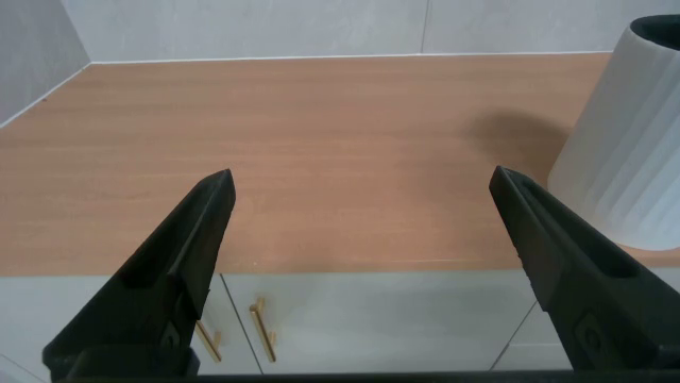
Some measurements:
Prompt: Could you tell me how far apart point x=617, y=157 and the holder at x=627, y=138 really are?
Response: 21 millimetres.

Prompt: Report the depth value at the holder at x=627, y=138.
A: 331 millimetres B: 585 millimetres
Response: A

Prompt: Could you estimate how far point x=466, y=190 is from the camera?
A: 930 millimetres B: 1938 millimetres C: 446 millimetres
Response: C

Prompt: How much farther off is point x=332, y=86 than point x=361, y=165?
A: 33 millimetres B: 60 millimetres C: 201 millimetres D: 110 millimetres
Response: C

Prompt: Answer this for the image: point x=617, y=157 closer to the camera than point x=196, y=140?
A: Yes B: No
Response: A

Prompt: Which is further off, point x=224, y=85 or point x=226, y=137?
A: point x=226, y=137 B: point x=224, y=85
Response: B

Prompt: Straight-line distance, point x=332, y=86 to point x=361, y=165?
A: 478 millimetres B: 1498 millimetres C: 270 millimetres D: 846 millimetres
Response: C

